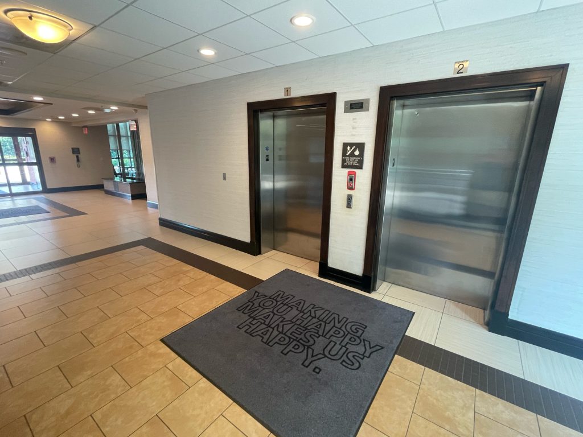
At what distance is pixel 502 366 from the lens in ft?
7.19

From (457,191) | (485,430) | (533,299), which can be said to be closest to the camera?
(485,430)

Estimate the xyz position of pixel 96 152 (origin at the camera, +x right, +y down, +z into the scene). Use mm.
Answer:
(-8636, -2938, 11414)

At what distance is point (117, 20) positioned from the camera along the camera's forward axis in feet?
7.63

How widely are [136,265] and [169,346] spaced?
213cm

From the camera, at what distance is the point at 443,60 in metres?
2.45

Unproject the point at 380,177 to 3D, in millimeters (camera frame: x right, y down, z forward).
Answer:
(1023, -467, 2959)

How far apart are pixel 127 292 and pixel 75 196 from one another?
923cm

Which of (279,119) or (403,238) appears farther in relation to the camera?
(279,119)

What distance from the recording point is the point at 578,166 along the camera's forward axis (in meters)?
2.08

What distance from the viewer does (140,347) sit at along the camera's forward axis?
91.8 inches

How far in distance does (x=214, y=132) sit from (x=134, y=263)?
8.25 ft

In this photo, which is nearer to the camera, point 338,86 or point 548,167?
point 548,167

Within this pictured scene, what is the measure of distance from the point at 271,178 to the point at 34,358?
3.39m

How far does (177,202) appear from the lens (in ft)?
18.4

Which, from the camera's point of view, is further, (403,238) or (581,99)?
(403,238)

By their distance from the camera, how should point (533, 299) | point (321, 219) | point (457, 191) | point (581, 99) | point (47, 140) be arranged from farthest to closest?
point (47, 140) > point (321, 219) > point (457, 191) > point (533, 299) > point (581, 99)

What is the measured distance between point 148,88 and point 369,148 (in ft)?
14.4

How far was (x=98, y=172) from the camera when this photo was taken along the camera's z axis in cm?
1155

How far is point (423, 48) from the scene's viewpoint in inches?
99.1

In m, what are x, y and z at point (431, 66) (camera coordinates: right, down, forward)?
(1.36, -1.48, 2.51)

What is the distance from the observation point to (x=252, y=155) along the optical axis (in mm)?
4039

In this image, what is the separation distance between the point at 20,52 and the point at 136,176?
792 cm
